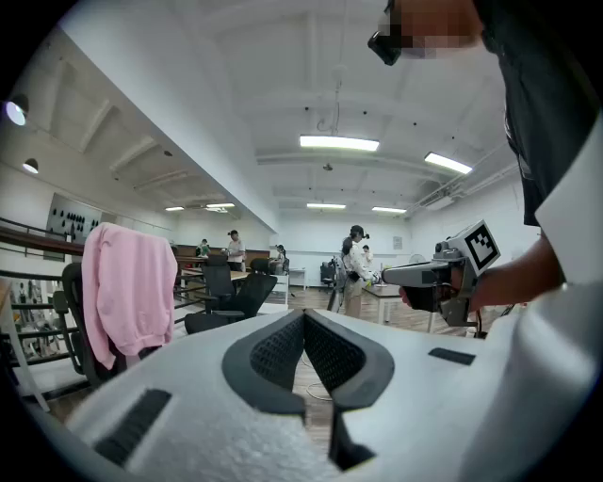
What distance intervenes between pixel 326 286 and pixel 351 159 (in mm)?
4641

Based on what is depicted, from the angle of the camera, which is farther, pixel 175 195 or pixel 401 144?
pixel 175 195

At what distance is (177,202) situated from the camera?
17.118 feet

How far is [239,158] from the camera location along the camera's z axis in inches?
100.09

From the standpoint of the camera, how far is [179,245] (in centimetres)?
550.4

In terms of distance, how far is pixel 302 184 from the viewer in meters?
4.58

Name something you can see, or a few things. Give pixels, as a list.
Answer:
- pink garment (127, 291)

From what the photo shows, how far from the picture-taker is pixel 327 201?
16.692 ft

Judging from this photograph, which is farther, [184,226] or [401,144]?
[184,226]

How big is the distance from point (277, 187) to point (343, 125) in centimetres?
301.6

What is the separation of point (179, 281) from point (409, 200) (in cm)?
756.8

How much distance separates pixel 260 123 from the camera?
7.969ft

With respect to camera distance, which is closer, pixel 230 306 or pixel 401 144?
pixel 230 306

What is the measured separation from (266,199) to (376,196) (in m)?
3.96

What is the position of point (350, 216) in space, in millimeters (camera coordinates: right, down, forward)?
(2060, -1051, 5789)

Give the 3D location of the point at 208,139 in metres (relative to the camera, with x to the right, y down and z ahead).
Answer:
(-1.372, -1.489, 1.606)

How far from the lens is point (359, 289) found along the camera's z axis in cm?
197.7

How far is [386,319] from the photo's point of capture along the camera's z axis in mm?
2619
